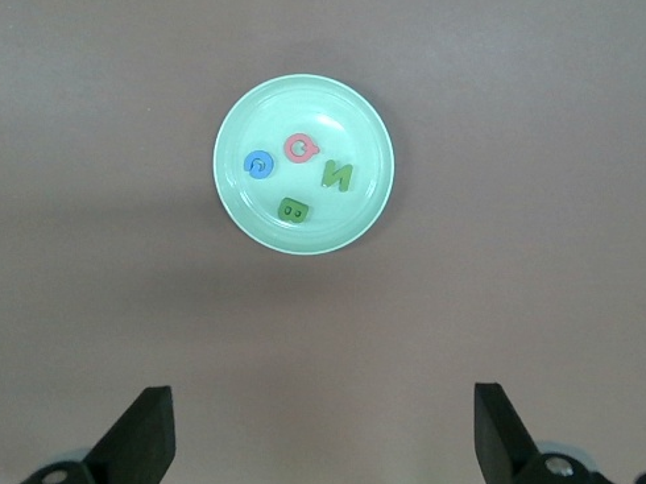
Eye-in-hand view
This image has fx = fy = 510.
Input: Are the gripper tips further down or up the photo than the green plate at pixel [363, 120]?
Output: down
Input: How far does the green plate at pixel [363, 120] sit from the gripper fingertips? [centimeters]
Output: ~43.1cm
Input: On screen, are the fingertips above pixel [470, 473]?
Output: yes
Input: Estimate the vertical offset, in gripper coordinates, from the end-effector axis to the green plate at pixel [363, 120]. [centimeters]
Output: 10.9cm up
